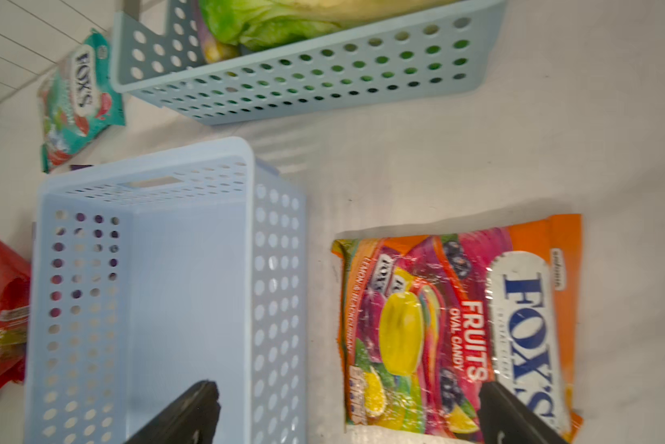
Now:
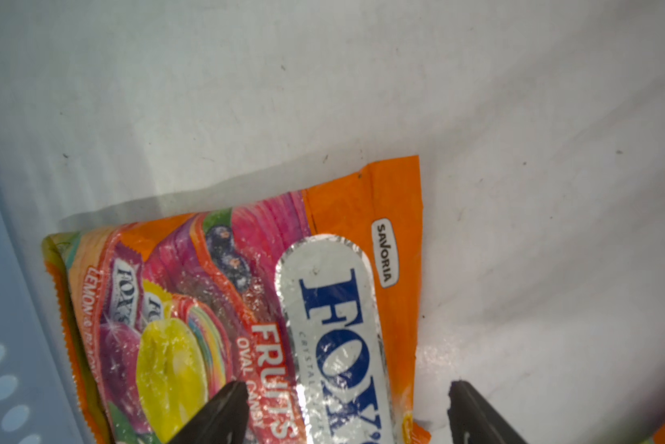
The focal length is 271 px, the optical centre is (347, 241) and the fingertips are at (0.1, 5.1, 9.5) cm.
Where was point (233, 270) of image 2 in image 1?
[459, 266]
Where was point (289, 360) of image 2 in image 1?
[487, 326]
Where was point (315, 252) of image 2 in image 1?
[516, 259]
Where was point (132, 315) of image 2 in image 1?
[384, 287]
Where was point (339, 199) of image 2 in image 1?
[531, 233]
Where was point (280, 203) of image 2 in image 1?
[492, 232]
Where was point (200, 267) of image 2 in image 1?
[437, 263]
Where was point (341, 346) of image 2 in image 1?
[527, 319]
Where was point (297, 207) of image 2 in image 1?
[504, 235]
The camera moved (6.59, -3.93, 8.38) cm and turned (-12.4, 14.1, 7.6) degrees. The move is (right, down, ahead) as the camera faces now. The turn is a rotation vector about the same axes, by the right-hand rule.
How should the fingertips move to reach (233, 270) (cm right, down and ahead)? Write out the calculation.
In image 1: (459, 266)
Lens distortion: small
Corrected for the turn = (459, 266) rotated by (12.4, -14.1, -7.6) degrees = (386, 197)
Shift in x = 386 - 233 = 153 px
Pixels from centre = 386 - 347 = 39 px
Depth = (focal length × move right - pixels from centre × move ahead) / shift = (271 × 6.59 - 39 × 8.38) / 153 = (1785.89 - 326.82) / 153 = 1459.07 / 153 = 9.5 cm
Right of the camera = (x - centre x) × depth / focal length = (233 - 347) × 9.5 / 271 = -4.0 cm
Down from the camera = (y - centre y) × depth / focal length = (270 - 241) × 9.5 / 271 = 1.0 cm
Offset = (right, down, depth) - fingertips = (-4.0, 1.0, 9.5) - (0.1, 5.1, 9.5) = (-4.1, -4.1, 0.0) cm
Between the fingers? no
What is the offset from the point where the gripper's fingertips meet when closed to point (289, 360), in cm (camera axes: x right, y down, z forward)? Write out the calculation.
In image 1: (487, 326)
Lens distortion: small
Corrected for the turn = (487, 326) rotated by (12.4, -14.1, -7.6) degrees = (412, 247)
Shift in x = 412 - 289 = 123 px
Pixels from centre = 412 - 347 = 65 px
Depth = (focal length × move right - pixels from centre × move ahead) / shift = (271 × 6.59 - 65 × 8.38) / 123 = (1785.89 - 544.7) / 123 = 1241.19 / 123 = 10.1 cm
Right of the camera ≈ -2.2 cm
Down from the camera ≈ 4.1 cm
Offset = (right, down, depth) - fingertips = (-2.2, 4.1, 10.1) - (0.1, 5.1, 9.5) = (-2.3, -1.0, 0.6) cm
Between the fingers? maybe
